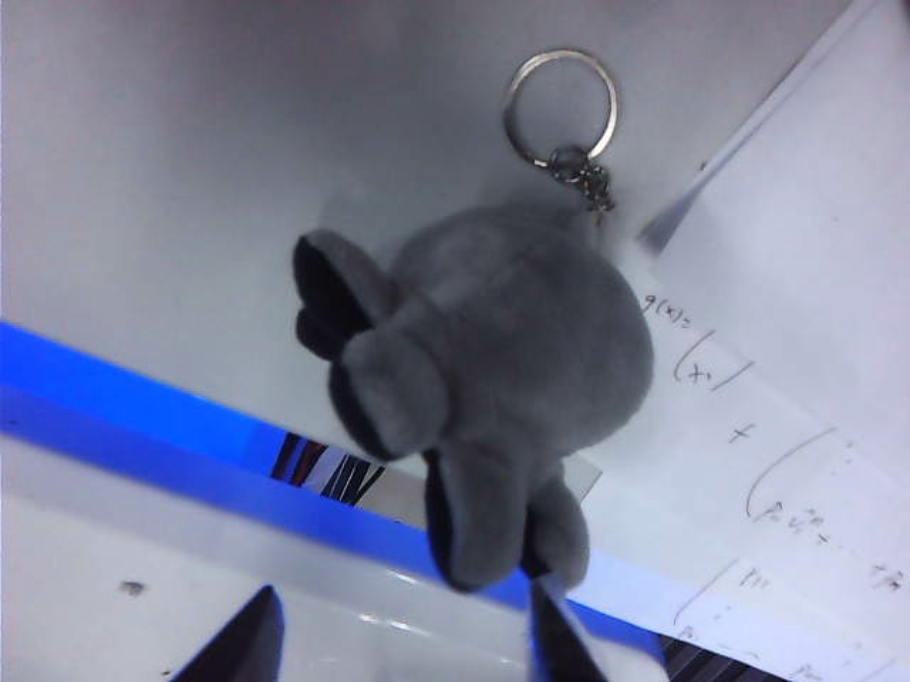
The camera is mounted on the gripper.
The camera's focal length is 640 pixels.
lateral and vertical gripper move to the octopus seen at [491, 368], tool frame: right: 0.5 inches, up: 0.8 inches
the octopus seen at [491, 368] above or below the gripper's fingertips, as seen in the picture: above
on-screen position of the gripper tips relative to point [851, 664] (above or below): above
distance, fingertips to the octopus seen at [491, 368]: 1.5 inches
